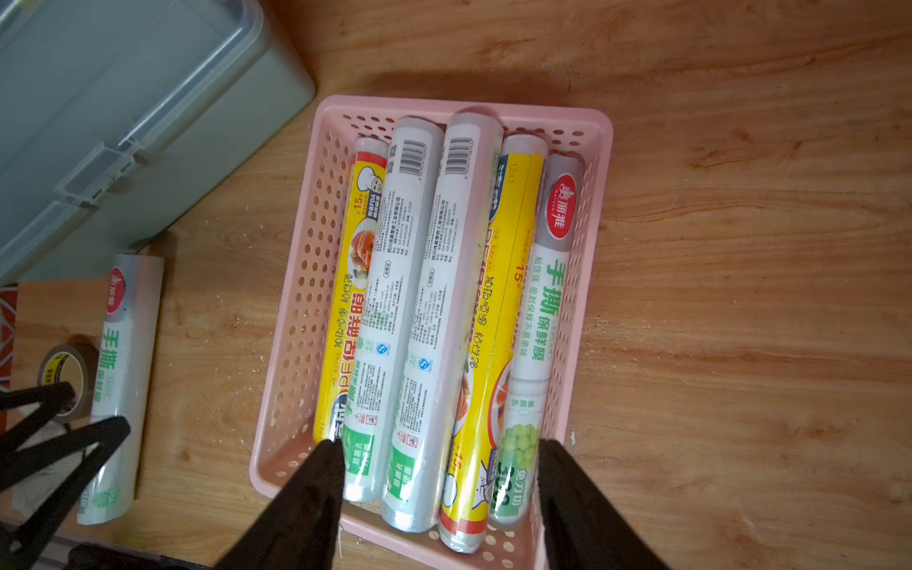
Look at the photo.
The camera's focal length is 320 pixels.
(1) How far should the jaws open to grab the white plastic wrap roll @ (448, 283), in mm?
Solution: 45 millimeters
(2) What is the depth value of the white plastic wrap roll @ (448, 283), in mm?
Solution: 248 millimeters
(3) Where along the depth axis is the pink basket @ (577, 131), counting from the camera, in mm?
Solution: 255 millimeters
